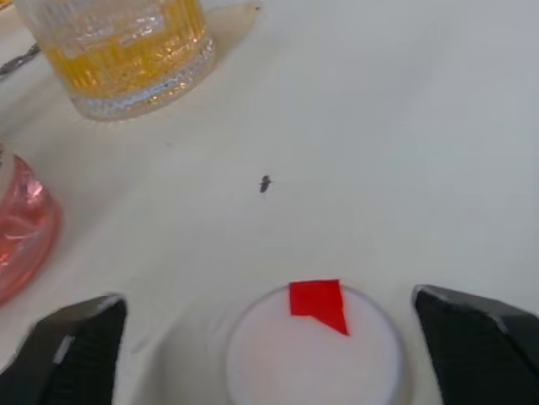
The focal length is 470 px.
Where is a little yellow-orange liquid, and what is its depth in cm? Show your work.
Pixel: (126, 61)
Endpoints: (63, 81), (203, 21)
Size in the image = √((203 - 63)² + (81 - 21)²) = 152 px
Physical size ≈ 6.1 cm
Distance = focal length × physical size / size in the image = 470 × 6.1 / 152 = 18.9 cm
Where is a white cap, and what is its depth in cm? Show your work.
Pixel: (318, 396)
Endpoints: (226, 379), (405, 379)
Size in the image = 405 - 226 = 179 px
Physical size ≈ 3.5 cm
Distance = focal length × physical size / size in the image = 470 × 3.5 / 179 = 9.2 cm
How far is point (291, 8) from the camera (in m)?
0.218
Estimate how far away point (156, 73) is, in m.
0.183
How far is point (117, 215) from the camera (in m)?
0.158
